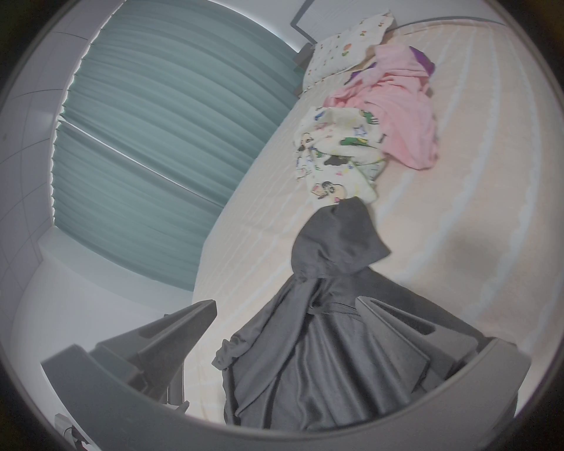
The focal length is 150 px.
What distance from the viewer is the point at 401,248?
0.144 m

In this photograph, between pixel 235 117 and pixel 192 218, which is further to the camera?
pixel 192 218

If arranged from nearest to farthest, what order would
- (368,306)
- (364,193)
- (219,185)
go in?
(368,306) < (364,193) < (219,185)

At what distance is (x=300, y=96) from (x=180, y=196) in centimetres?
155.5

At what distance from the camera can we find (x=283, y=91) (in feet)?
3.760

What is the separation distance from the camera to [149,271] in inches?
69.08

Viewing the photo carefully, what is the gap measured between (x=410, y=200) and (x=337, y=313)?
169 millimetres

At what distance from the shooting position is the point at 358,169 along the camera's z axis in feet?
0.664

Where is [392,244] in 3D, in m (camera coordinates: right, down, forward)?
(0.130, 0.022, 0.154)

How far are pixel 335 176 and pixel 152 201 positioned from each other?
1.850 m

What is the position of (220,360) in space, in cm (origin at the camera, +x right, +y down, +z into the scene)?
(-16.2, 35.6, 30.4)

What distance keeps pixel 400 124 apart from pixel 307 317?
0.301m

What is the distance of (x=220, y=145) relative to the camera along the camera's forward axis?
4.152 ft

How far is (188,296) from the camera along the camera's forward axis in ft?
6.953

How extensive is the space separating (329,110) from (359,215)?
175 millimetres

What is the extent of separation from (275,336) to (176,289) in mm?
2606

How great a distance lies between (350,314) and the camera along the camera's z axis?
0.156 m

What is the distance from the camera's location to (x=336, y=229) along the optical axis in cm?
18.0

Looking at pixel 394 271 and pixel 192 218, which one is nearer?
pixel 394 271

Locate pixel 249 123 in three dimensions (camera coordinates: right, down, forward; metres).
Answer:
(-0.295, -0.943, 1.230)

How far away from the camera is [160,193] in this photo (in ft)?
4.312

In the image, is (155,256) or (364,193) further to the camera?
(155,256)

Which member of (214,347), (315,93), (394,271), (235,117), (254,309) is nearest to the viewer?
(394,271)
